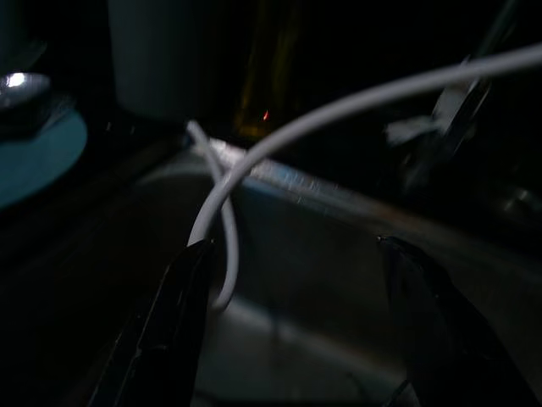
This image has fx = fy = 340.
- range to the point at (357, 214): 13.8 inches.
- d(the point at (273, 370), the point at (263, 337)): 1.6 inches.
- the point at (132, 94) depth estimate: 14.2 inches.
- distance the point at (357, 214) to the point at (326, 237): 1.7 inches.
